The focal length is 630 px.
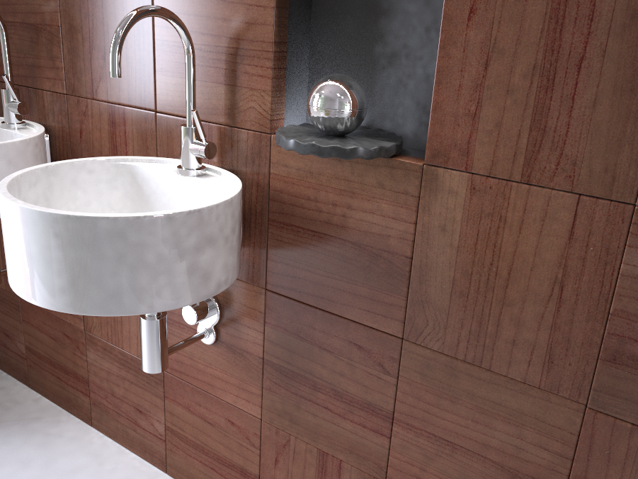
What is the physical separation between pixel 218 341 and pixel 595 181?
87 centimetres

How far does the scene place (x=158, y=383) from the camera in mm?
1581

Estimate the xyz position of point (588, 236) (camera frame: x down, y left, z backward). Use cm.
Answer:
(0, -38, -89)

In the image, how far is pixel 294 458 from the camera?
4.45 ft

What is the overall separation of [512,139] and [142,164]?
0.75 m

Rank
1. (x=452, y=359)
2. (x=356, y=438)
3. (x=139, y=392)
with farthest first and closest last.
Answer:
(x=139, y=392) > (x=356, y=438) > (x=452, y=359)

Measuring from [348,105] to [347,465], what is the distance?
2.37 feet

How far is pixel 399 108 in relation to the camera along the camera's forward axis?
3.74 ft

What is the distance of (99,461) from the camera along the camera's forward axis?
170cm

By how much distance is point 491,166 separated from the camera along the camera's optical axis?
95 cm

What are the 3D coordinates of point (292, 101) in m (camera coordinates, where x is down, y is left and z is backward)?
(-0.27, 0.05, -1.22)

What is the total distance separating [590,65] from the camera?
84 centimetres

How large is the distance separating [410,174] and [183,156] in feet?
1.52

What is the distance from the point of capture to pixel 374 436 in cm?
121

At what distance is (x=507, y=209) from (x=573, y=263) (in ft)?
0.40

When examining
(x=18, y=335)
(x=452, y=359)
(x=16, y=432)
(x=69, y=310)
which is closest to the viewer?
(x=69, y=310)

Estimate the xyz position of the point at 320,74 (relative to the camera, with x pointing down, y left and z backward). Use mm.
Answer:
(-319, -3, -1221)

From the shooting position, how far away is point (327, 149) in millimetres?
993

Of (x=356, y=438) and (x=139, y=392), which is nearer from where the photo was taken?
(x=356, y=438)

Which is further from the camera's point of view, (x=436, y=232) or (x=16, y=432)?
(x=16, y=432)

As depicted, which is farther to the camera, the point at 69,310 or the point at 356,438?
the point at 356,438

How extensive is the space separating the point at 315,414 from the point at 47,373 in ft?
3.37

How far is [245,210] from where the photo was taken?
126cm
